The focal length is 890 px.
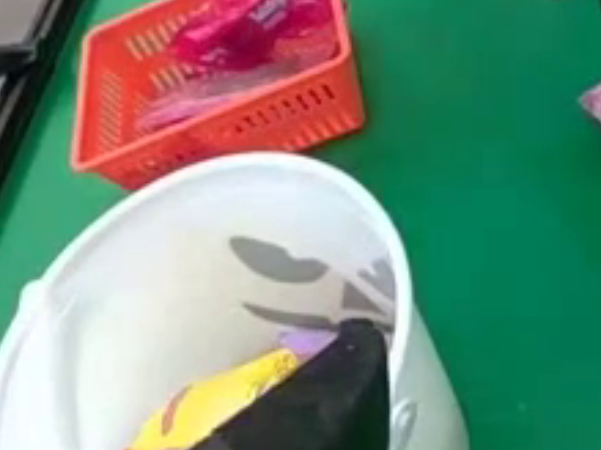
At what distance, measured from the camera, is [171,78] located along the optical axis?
53.7 cm

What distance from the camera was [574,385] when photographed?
33.5 centimetres

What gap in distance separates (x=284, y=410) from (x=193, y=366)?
0.30 metres

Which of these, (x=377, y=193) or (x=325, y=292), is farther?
(x=377, y=193)

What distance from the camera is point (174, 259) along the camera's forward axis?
345 millimetres

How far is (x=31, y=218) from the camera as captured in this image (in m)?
0.55

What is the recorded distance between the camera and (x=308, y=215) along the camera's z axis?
320 mm

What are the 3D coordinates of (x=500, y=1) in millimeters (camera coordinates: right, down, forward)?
(111, -123, 477)

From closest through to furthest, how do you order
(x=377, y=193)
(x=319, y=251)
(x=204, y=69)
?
1. (x=319, y=251)
2. (x=377, y=193)
3. (x=204, y=69)

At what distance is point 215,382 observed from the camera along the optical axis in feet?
1.17

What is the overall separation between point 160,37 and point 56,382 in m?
0.26

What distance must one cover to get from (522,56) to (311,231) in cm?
18.6

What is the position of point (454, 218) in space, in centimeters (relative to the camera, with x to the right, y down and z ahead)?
(7.2, -0.3, 40.8)

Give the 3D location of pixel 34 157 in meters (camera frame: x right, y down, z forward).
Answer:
(-0.163, -0.042, 0.583)

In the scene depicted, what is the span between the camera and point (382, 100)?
1.557ft

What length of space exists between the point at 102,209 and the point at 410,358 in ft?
1.02

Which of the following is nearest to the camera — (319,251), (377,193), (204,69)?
(319,251)

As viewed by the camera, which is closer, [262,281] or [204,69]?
[262,281]

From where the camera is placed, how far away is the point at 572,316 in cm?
35.1

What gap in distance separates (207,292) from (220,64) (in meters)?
0.20

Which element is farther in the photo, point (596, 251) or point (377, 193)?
point (377, 193)

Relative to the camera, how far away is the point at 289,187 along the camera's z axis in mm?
313

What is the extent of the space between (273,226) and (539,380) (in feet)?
0.39
